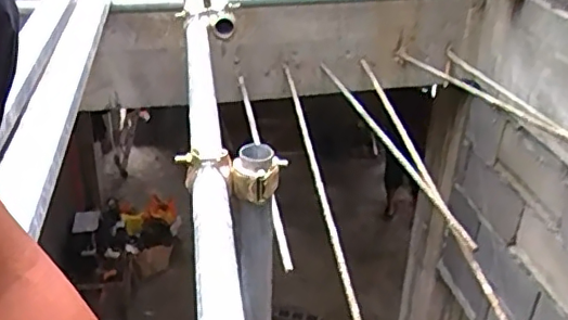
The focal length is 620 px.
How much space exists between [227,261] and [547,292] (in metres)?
2.075

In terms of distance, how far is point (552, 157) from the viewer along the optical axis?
98.12 inches

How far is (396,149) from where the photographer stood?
83.78 inches

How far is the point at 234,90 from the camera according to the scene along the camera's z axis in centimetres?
265.3

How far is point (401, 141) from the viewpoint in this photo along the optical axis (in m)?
2.161

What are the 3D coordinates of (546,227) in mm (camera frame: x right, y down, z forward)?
(976, 252, 2399)

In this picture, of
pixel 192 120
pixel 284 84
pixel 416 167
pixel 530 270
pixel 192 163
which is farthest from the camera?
pixel 284 84

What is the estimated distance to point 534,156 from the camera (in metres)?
2.612

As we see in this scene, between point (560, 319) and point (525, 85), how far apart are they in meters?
0.935

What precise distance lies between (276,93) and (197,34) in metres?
1.257

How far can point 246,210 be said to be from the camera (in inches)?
36.74

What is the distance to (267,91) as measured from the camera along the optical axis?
2830 millimetres

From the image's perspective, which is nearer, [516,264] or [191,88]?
[191,88]

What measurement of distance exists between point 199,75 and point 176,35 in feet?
4.791

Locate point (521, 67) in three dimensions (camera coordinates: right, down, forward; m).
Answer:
(1.012, -0.394, 2.752)

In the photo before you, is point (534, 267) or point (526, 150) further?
point (526, 150)

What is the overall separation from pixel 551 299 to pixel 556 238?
281 millimetres

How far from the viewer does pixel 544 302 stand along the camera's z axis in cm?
247.9

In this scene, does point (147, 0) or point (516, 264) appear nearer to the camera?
point (147, 0)

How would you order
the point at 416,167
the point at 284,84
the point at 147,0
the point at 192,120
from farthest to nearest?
the point at 284,84 > the point at 147,0 > the point at 416,167 > the point at 192,120

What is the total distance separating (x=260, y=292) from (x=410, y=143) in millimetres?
1259

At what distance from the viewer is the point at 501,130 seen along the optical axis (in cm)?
283.7

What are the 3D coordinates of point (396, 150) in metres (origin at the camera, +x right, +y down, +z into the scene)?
(0.375, -0.033, 2.126)
